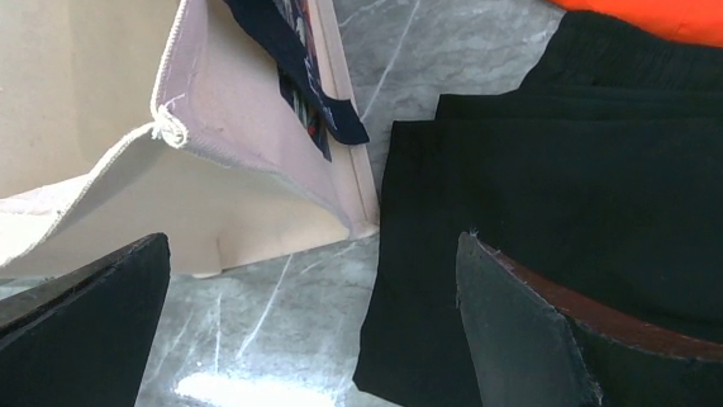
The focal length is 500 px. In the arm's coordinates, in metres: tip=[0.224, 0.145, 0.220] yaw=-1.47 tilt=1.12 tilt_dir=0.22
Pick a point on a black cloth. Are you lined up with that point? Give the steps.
Black cloth: at (586, 173)
Going straight down, the gripper lands at: (394, 277)
Offset right in the picture ≈ 0.122 m
Offset up in the picture ≈ 0.060 m
Picture right, in the arm's axes = (cos(yaw), sin(yaw)) = (cos(-1.47), sin(-1.47)) = (0.101, -0.995)
Picture up, in the arm's axes = (-sin(yaw), cos(yaw)) = (0.995, 0.101)
Move = offset right × picture right + offset up × picture up = 0.122 × (0.101, -0.995) + 0.060 × (0.995, 0.101) = (0.072, -0.115) m
Target = tip + move = (0.224, 0.145) + (0.072, -0.115) = (0.296, 0.030) m
Length of the move = √(0.072² + (-0.115)²) = 0.136 m
Lined up (within 0.02 m)? 0.136 ≥ 0.02, so no
